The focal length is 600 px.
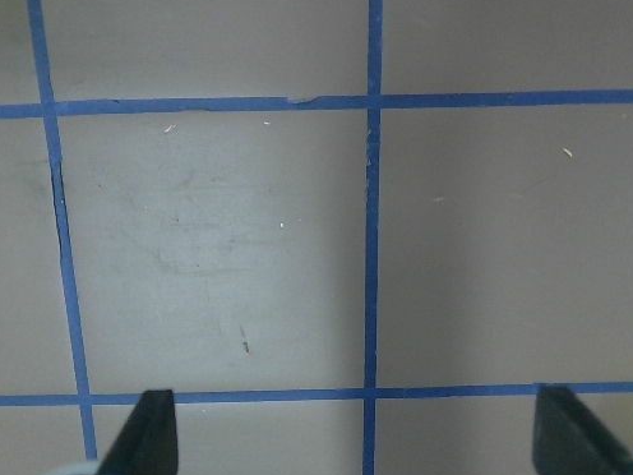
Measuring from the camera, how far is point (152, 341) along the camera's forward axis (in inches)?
19.07

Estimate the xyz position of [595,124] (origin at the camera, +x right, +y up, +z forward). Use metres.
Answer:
(0.209, 0.085, 0.451)

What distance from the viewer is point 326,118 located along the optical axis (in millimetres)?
446

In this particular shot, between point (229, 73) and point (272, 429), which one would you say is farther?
point (272, 429)

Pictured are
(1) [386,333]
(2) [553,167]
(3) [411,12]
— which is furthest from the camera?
(1) [386,333]

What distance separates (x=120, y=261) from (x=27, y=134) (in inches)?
4.53

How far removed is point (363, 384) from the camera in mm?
499

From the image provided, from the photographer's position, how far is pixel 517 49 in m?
0.437

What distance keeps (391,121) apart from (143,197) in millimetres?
196

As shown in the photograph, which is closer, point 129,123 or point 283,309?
point 129,123

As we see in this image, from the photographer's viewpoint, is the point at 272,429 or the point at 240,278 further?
the point at 272,429

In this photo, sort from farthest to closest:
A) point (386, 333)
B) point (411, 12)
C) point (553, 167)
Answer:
point (386, 333) → point (553, 167) → point (411, 12)

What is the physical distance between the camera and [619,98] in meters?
0.447

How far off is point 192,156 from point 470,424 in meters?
0.322

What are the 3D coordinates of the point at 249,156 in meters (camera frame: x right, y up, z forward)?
(-0.050, 0.061, 0.451)

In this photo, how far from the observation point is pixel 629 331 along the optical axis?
493 millimetres

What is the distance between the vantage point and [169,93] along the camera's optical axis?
43.9cm

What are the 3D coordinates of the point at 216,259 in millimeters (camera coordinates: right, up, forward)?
(-79, -18, 469)

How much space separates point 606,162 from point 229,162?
11.31 inches

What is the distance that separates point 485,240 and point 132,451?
0.398m

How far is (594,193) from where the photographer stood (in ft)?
1.523

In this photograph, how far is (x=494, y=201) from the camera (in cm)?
46.4

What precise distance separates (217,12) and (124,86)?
8.6 cm
